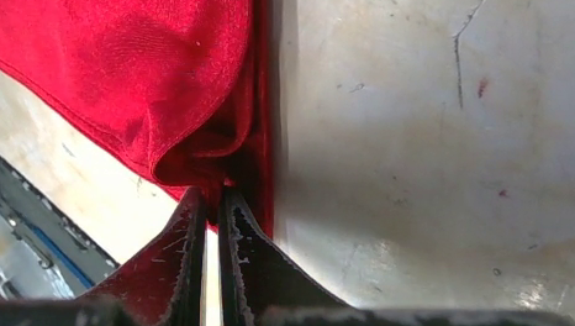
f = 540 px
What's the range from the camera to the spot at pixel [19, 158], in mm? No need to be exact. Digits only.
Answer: 332
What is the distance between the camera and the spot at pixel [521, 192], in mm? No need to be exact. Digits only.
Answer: 86
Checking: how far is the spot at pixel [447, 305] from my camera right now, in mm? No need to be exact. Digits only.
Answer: 114
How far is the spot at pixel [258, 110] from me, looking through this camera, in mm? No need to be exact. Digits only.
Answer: 117
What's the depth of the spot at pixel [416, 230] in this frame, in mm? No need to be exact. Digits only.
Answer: 108
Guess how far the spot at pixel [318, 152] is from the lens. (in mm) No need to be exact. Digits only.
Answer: 115
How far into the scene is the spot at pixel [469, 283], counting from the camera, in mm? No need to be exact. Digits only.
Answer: 106
